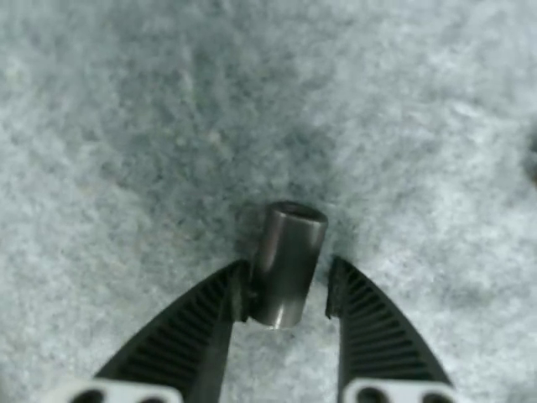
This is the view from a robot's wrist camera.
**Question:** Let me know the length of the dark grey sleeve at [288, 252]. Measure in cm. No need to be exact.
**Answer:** Approximately 4 centimeters.

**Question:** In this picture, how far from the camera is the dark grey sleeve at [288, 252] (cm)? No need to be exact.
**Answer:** It's 10 centimeters away.

